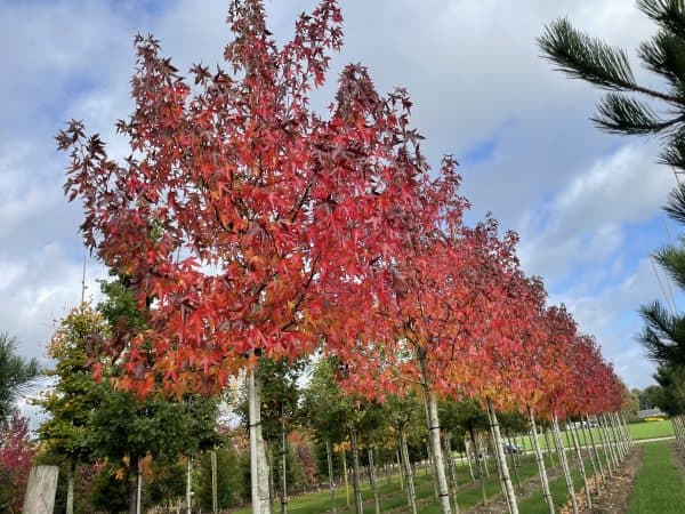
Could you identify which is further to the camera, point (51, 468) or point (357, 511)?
point (357, 511)

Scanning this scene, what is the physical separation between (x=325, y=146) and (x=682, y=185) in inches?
93.0

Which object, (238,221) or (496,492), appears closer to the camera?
(238,221)

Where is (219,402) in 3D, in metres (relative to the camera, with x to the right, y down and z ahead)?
(-4.16, 4.93, 16.03)

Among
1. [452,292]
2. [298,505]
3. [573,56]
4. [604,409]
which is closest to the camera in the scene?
[573,56]

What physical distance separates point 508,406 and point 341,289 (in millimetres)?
8441

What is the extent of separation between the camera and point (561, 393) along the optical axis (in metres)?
14.1

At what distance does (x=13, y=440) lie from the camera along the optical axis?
2455 cm

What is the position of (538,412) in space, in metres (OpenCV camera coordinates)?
(6.01, 4.78, 14.52)

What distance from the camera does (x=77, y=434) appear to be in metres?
14.6

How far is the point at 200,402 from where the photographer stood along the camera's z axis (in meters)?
13.5

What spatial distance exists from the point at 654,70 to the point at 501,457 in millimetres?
8699

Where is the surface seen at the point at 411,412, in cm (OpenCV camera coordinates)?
(276, 622, 1889)

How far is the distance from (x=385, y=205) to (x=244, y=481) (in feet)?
118

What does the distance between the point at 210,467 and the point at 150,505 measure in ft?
16.2

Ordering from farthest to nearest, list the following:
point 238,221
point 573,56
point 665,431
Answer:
point 665,431, point 238,221, point 573,56

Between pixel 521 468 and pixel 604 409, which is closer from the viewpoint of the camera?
pixel 604 409

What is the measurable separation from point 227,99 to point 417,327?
4.35m

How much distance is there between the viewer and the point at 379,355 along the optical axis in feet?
24.9

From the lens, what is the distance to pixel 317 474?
45250 millimetres

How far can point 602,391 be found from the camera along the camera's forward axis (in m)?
20.3

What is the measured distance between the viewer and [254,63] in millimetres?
5309

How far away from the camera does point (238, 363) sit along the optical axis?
4398mm
